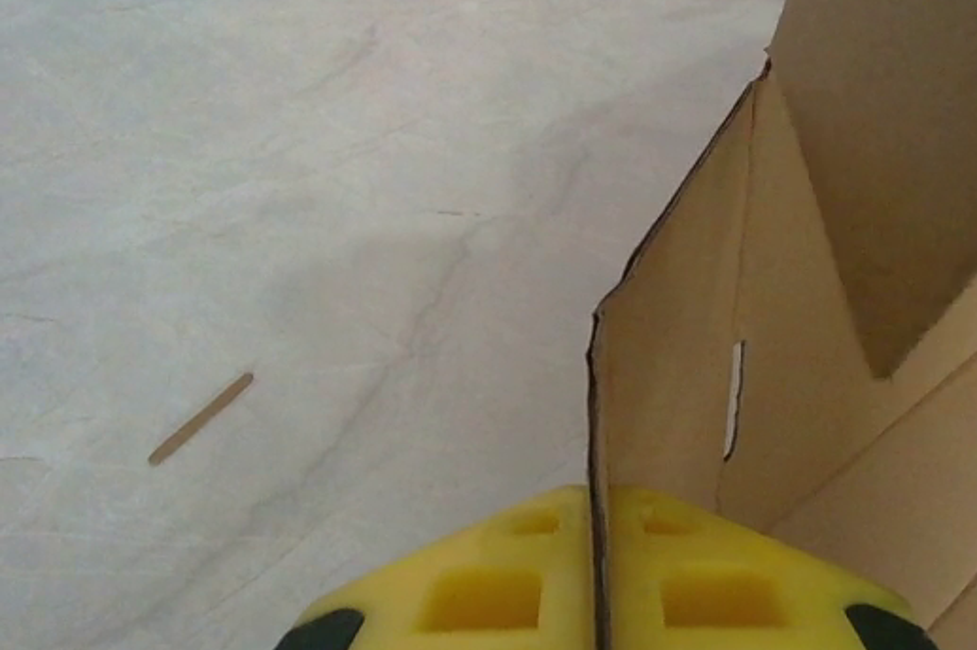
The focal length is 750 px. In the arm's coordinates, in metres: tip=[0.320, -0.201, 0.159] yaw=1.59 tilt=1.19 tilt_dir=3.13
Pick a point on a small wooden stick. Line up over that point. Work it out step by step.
Small wooden stick: at (240, 384)
Where the gripper would land: below the image
Offset right in the image ~ -0.111 m
Offset up in the image ~ 0.101 m
Image right, in the arm's axes = (cos(yaw), sin(yaw)) = (cos(1.59), sin(1.59)) = (-0.019, 1.000)
Image up, in the arm's axes = (-sin(yaw), cos(yaw)) = (-1.000, -0.019)
Move = offset right * image right + offset up * image up = -0.111 * (-0.019, 1.000) + 0.101 * (-1.000, -0.019) = (-0.099, -0.113) m
Target = tip + move = (0.320, -0.201) + (-0.099, -0.113) = (0.221, -0.314) m
Distance to move = sqrt((-0.099)**2 + (-0.113)**2) = 0.150 m
Lined up to begin with (within 0.02 m)? 0.150 >= 0.02, so no
